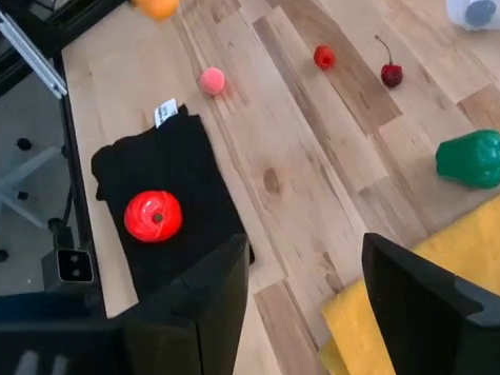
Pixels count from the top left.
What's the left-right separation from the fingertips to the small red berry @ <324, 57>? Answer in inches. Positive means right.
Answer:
1.6
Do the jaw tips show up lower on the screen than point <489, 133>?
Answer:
yes
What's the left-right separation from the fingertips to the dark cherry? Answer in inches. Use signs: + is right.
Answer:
4.1
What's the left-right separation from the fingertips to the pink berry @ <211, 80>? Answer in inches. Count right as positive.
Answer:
-3.7
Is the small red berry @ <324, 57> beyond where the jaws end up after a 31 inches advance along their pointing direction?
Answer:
no
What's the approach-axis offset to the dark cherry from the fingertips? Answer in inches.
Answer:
10.7
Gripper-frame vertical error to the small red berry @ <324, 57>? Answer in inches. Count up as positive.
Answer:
2.4
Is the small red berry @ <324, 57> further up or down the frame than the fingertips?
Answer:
up
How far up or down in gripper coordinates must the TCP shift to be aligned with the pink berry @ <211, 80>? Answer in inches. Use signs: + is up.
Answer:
1.3
